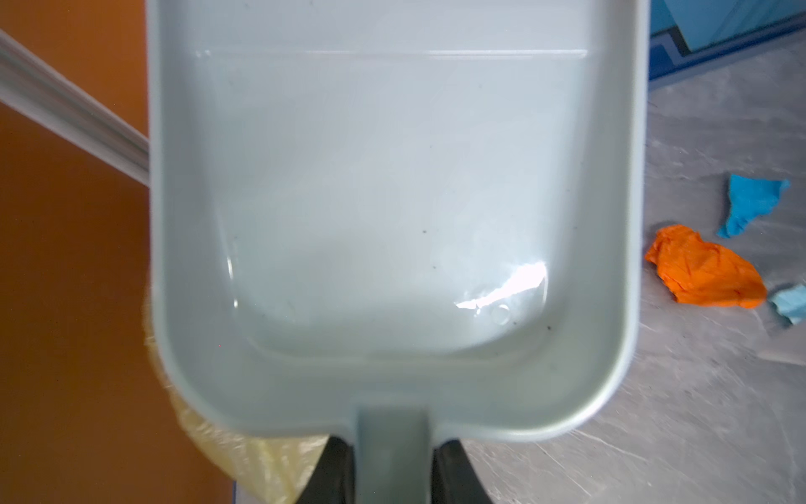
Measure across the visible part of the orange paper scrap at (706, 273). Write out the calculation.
Real size ≈ 8.0 cm
Edge pixels: (690, 303), (721, 246)
Size in the image = sqrt((721 - 690)^2 + (303 - 246)^2) = 65 px
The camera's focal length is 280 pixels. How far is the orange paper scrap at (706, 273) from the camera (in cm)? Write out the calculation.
Depth = focal length * real size / size in the image = 280 * 8.0 / 65 = 34.5 cm
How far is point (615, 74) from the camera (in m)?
0.08
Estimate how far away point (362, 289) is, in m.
0.09
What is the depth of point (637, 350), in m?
0.37
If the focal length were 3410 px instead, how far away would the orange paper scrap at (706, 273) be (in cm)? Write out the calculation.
Depth = focal length * real size / size in the image = 3410 * 8.0 / 65 = 419.7 cm
